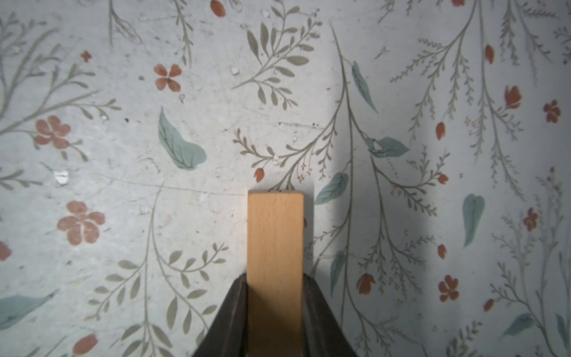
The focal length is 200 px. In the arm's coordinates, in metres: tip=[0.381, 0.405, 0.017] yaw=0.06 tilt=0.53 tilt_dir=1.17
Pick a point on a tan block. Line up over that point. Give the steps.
Tan block: pixel (274, 235)
Going straight down, the gripper lands at: (278, 289)
Offset right in the image ≈ -0.003 m
Offset up in the image ≈ 0.026 m
Image right, in the arm's axes = (cos(yaw), sin(yaw)) = (cos(0.06), sin(0.06)) = (0.998, 0.060)
Image up, in the arm's axes = (-sin(yaw), cos(yaw)) = (-0.060, 0.998)
Move = offset right × image right + offset up × image up = -0.003 × (0.998, 0.060) + 0.026 × (-0.060, 0.998) = (-0.005, 0.026) m
Target = tip + move = (0.381, 0.405) + (-0.005, 0.026) = (0.376, 0.431) m
Distance to move = √((-0.005)² + 0.026²) = 0.026 m
Lined up already (within 0.02 m)? 0.026 ≥ 0.02, so no
